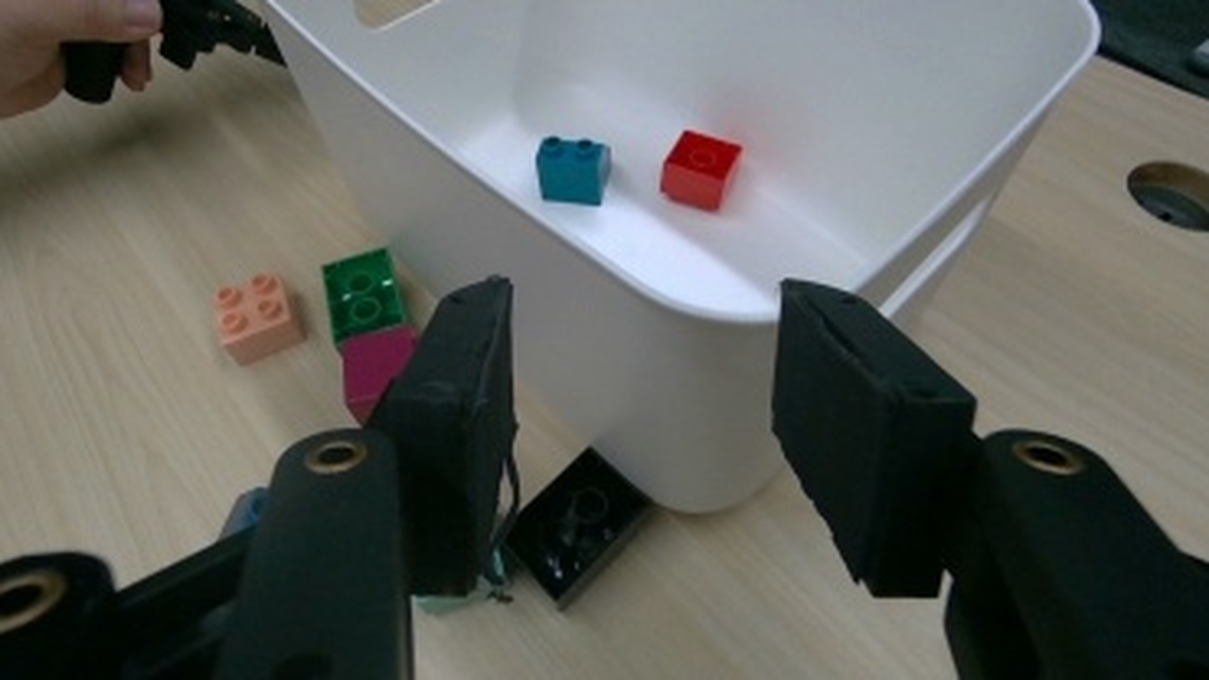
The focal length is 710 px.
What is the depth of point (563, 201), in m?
0.368
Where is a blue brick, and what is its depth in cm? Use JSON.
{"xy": [573, 161], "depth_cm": 34.7}
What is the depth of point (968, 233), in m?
0.238
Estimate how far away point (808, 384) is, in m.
0.089
